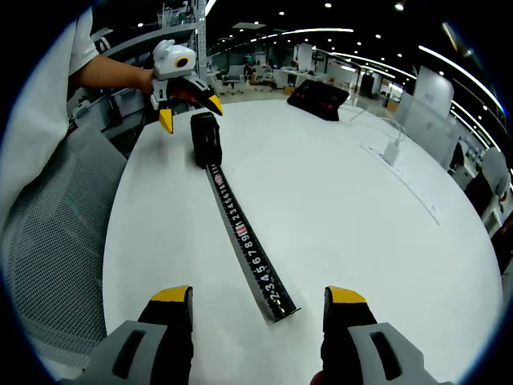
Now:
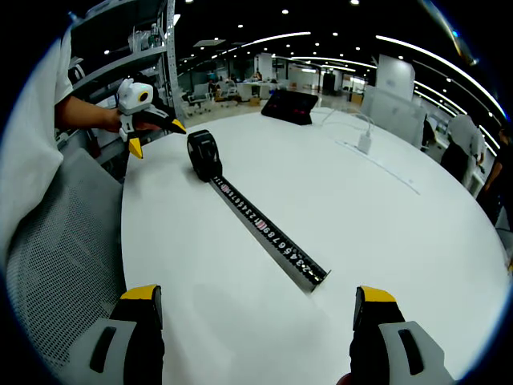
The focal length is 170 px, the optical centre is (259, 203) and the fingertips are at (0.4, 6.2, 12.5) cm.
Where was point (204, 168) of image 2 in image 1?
[202, 154]
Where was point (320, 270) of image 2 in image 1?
[289, 303]
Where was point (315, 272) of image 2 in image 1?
[283, 303]
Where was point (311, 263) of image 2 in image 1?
[282, 291]
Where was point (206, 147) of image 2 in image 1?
[207, 131]
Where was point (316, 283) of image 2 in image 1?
[279, 316]
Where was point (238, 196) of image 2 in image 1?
[228, 190]
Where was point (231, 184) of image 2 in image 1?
[224, 176]
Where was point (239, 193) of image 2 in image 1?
[229, 188]
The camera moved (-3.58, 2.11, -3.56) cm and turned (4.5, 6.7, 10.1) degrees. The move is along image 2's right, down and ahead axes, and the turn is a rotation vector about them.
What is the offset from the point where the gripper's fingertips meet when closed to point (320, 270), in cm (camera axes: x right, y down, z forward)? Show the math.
Match in image 1: (289, 303)
Lens distortion: too large to triangulate
Depth ~ 15.8 cm
Right of the camera ~ 6.3 cm
Down from the camera ~ 7.0 cm
From the fingertips = (right, down, depth) - fingertips = (6.3, 7.0, 15.8) - (0.4, 6.2, 12.5) = (5.9, 0.8, 3.3) cm
Between the fingers? no
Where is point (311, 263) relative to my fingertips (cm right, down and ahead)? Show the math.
Match in image 1: (282, 291)
Lens distortion: too large to triangulate
Depth ~ 16.6 cm
Right of the camera ~ 5.5 cm
Down from the camera ~ 6.4 cm
From the fingertips = (right, down, depth) - fingertips = (5.5, 6.4, 16.6) - (0.4, 6.2, 12.5) = (5.1, 0.2, 4.1) cm
Between the fingers? no
